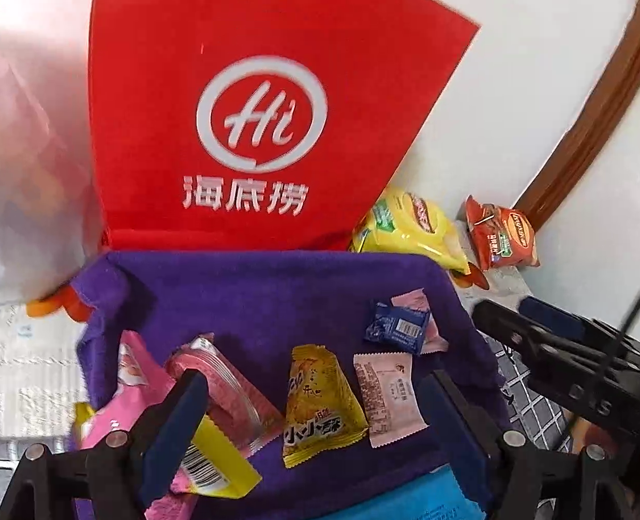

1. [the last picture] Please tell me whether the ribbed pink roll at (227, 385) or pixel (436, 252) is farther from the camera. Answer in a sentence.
Checking the ribbed pink roll at (227, 385) against pixel (436, 252), the farther from the camera turns out to be pixel (436, 252).
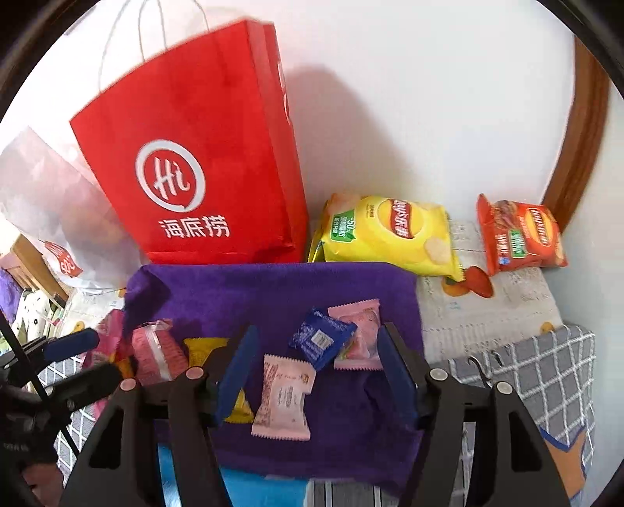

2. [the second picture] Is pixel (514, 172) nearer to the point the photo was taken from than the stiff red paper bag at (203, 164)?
No.
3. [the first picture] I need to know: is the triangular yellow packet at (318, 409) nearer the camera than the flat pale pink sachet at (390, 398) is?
Yes.
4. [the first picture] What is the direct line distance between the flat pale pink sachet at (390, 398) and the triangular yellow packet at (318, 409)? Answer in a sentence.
The distance from the flat pale pink sachet at (390, 398) to the triangular yellow packet at (318, 409) is 74 mm.
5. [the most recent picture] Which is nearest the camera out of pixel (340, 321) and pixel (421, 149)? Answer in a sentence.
Of pixel (421, 149) and pixel (340, 321), the one nearer the lens is pixel (340, 321).
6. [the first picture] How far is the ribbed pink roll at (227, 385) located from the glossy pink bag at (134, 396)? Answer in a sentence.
The ribbed pink roll at (227, 385) and the glossy pink bag at (134, 396) are 67 mm apart.
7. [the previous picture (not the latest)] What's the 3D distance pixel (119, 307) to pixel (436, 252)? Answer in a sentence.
The distance separating pixel (119, 307) and pixel (436, 252) is roughly 340 mm.
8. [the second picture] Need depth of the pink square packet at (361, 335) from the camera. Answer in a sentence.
The camera is separated from the pink square packet at (361, 335) by 216 mm.
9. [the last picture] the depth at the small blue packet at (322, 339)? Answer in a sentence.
The small blue packet at (322, 339) appears at a camera distance of 208 mm.
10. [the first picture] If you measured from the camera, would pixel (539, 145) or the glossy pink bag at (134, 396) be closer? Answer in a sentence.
From the camera's viewpoint, the closer of pixel (539, 145) and the glossy pink bag at (134, 396) is the glossy pink bag at (134, 396).
